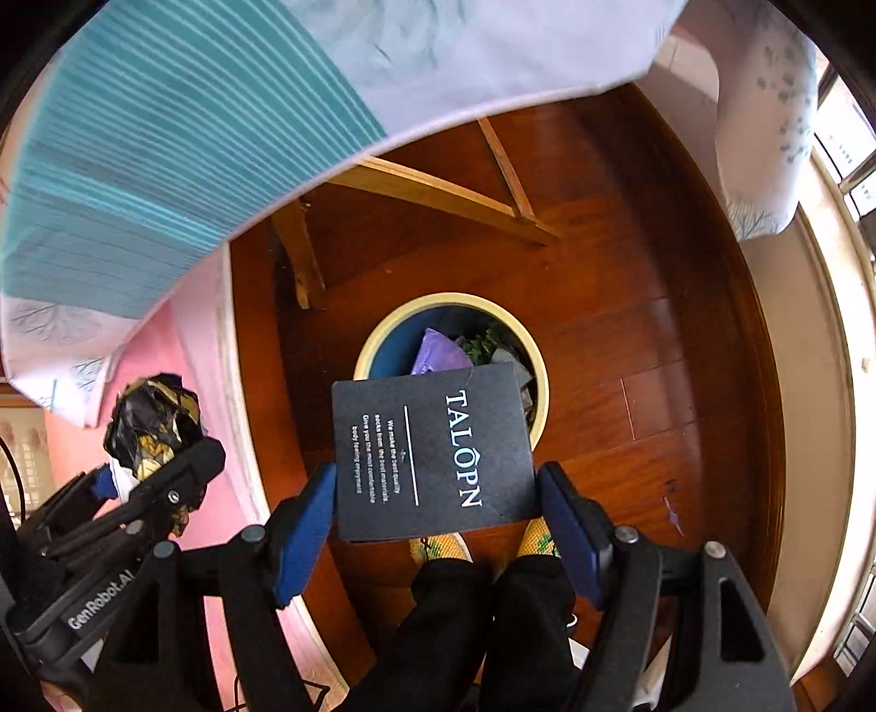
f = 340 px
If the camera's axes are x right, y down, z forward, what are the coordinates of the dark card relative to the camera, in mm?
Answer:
(-2, 27, 115)
